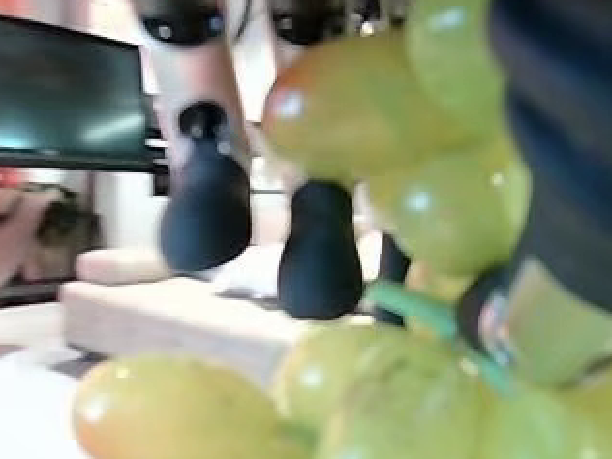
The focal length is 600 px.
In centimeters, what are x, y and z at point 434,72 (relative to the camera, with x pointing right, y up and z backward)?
(1.8, 2.2, -8.5)

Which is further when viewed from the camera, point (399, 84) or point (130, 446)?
point (130, 446)

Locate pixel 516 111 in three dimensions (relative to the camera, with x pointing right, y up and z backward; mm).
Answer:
(21, 12, -60)

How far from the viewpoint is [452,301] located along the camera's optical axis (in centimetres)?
11.6

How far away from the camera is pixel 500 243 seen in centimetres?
10.6

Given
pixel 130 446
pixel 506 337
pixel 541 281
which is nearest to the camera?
pixel 541 281

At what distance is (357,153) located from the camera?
0.105 m

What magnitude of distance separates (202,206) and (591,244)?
0.265 ft

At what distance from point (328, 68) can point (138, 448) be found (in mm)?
80

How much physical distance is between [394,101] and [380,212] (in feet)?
0.078

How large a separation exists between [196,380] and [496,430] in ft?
0.207

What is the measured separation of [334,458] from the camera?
10.5 cm

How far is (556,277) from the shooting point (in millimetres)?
68

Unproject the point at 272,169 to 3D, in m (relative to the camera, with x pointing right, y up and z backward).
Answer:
(-0.006, 0.011, -0.115)

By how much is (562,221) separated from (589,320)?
0.065ft

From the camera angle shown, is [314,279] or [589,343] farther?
[314,279]

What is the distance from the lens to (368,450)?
0.103 m

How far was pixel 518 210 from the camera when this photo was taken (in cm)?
10.1

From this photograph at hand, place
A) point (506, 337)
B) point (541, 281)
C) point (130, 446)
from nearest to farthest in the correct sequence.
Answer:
point (541, 281), point (506, 337), point (130, 446)

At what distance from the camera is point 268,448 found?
12.4 cm

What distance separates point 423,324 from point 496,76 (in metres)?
0.059

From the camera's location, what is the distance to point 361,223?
0.404ft

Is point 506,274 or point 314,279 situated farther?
point 314,279
